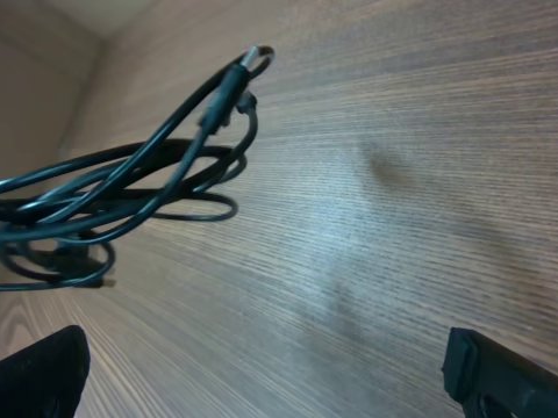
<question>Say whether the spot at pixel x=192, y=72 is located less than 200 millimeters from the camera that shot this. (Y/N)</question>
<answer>N</answer>
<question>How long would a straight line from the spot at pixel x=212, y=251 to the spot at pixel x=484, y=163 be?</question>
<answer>Approx. 215 millimeters</answer>
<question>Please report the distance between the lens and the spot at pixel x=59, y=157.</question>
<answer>Approx. 793 millimeters</answer>
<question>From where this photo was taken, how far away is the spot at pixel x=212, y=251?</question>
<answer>Approx. 322 millimeters</answer>
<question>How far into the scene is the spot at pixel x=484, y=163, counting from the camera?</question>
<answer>Approx. 192 millimeters</answer>
